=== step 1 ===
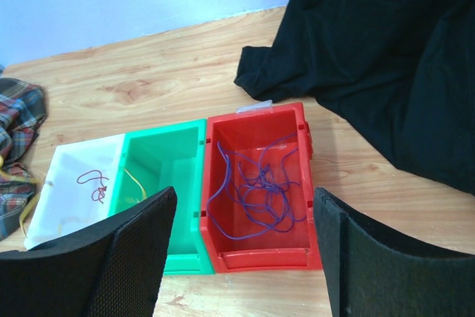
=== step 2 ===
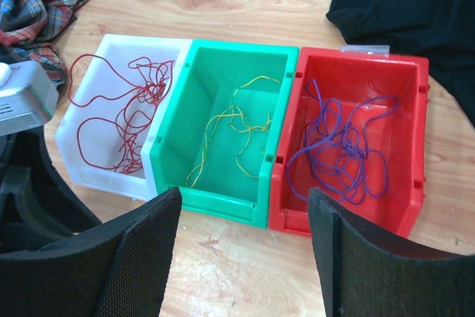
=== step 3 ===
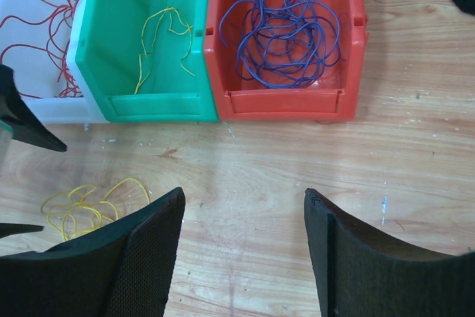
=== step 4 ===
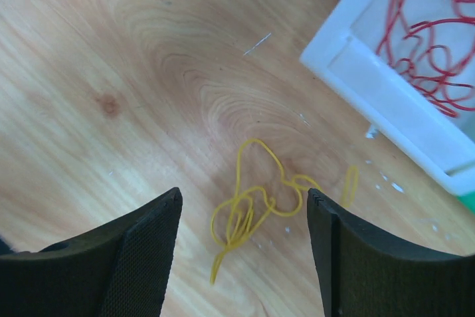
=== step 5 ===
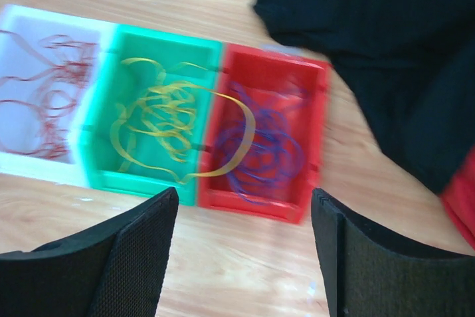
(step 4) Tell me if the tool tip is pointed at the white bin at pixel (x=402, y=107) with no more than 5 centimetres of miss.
no
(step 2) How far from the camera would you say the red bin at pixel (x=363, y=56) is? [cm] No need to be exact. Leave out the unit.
27
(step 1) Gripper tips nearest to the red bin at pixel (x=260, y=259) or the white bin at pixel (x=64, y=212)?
red bin
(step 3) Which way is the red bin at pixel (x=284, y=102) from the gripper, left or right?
right
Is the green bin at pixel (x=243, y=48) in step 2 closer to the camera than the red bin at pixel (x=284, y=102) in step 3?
no
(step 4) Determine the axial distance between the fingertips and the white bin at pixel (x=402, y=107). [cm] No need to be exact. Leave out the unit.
3
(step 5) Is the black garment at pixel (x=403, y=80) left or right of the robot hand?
right
